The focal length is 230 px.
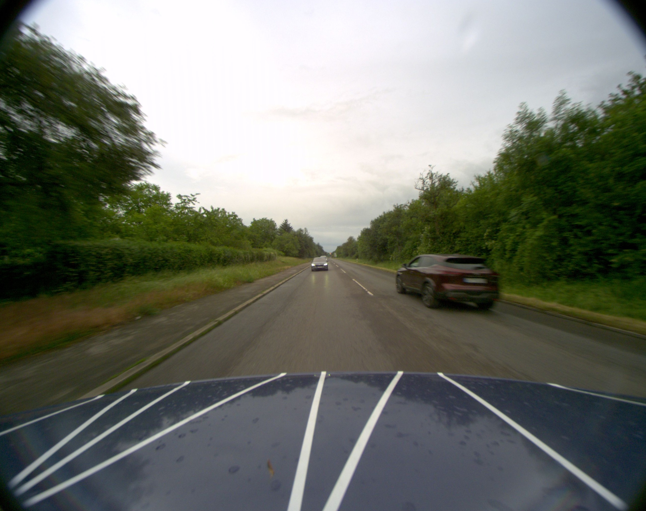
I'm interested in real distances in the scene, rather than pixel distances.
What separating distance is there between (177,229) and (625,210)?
24.2 meters

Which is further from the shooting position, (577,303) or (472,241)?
(472,241)

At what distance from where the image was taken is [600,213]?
28.0ft

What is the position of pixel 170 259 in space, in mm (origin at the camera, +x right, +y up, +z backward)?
(-7768, -74, -11455)

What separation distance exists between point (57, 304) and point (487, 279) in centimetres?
1081

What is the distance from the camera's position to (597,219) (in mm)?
8266

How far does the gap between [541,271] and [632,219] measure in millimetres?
3013

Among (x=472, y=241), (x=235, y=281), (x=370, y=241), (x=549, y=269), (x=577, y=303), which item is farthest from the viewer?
(x=370, y=241)

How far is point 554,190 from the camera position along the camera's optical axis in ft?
32.6

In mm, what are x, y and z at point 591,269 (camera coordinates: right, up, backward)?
(10327, -433, -8783)

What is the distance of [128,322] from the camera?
541 cm

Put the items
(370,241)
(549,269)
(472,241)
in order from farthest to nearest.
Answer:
(370,241)
(472,241)
(549,269)

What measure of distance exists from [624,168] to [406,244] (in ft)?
71.0

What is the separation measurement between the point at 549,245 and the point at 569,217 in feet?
7.97

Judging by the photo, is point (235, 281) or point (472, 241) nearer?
point (235, 281)

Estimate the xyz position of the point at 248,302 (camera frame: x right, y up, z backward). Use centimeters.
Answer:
(-272, -160, -820)

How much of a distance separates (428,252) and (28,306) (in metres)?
22.5

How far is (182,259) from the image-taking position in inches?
504

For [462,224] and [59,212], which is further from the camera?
[462,224]

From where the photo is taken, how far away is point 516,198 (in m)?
11.4

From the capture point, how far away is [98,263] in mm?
8083

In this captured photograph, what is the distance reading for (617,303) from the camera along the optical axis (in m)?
7.17

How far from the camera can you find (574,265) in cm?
910
